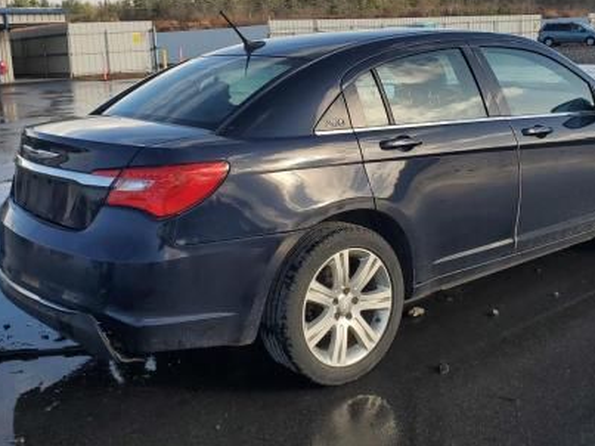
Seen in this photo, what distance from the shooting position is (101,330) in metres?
3.41

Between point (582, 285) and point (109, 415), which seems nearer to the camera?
point (109, 415)

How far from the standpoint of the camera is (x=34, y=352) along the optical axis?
436 centimetres

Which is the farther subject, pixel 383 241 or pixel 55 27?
pixel 55 27

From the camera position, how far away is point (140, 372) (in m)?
4.08

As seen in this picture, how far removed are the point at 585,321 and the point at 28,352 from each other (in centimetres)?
308

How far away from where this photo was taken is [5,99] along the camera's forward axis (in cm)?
2505

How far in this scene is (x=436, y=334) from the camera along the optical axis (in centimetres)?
437

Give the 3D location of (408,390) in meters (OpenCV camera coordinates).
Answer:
(0.52, 0.79, 3.72)

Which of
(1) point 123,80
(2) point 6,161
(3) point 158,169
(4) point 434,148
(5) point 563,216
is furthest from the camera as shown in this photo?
(1) point 123,80

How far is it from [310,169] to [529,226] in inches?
64.6

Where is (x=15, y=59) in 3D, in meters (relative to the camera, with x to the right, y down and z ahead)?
(-16.44, -9.56, 46.46)

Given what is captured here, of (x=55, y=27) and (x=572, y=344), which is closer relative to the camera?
(x=572, y=344)

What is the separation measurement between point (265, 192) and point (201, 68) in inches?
52.0

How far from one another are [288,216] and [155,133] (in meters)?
0.73

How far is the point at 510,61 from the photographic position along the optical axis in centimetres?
466

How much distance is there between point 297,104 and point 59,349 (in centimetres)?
191

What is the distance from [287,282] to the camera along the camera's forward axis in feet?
11.7

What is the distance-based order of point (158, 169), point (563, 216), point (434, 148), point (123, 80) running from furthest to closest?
point (123, 80) → point (563, 216) → point (434, 148) → point (158, 169)

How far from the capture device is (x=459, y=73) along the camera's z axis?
4368mm

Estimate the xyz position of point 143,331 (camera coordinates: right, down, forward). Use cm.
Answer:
(-64, 45, 337)

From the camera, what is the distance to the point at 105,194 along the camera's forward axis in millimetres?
3405

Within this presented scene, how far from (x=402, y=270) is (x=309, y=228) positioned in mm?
701
